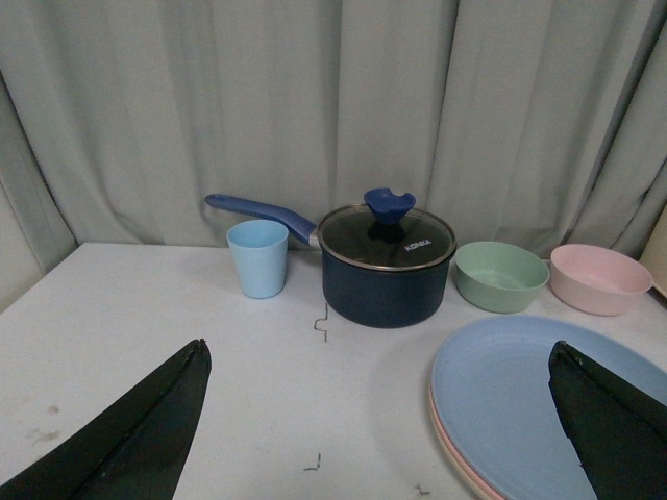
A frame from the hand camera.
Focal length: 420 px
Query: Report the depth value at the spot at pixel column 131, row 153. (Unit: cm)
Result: 55.5 centimeters
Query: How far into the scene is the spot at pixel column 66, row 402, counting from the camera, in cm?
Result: 40.0 centimeters
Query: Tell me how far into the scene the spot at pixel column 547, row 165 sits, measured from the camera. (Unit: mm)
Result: 552 millimeters
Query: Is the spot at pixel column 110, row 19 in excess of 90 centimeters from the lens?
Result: No
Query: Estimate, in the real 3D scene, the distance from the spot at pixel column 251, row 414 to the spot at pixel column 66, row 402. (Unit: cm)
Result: 18.3 centimeters
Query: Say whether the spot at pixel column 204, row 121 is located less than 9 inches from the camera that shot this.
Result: No
